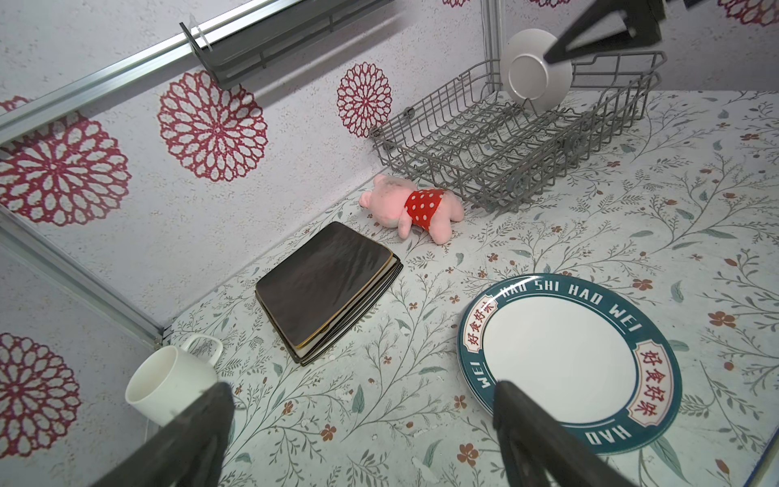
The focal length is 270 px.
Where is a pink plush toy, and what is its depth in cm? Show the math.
Location: (401, 207)
Endpoints: (403, 238), (417, 187)
Span in pixels = sqrt((417 - 403)^2 + (238 - 187)^2) = 53 px
Real span ≈ 9.5 cm
Depth = focal length * real span / span in pixels = 270 * 9.5 / 53 = 48.4 cm
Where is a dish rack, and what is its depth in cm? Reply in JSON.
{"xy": [472, 143], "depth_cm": 69.3}
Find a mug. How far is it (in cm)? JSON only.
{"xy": [171, 378], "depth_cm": 38.5}
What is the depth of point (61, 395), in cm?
41.2
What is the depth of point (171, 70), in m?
0.518
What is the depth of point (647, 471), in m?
0.225
